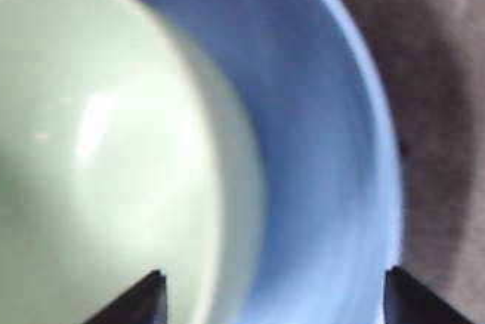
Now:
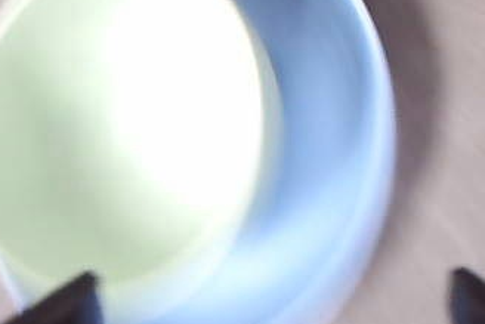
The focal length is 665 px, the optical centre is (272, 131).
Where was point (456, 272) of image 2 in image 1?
on the gripper
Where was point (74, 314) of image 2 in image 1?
on the gripper
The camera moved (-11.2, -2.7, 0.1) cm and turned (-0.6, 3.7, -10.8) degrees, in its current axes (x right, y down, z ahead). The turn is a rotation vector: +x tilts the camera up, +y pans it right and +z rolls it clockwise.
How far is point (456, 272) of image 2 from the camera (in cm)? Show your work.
Match in image 1: it moves with the camera, so can't triangulate
Estimated depth ≈ 12.3 cm
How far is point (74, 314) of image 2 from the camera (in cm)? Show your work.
Match in image 1: it moves with the camera, so can't triangulate
Estimated depth ≈ 10.7 cm
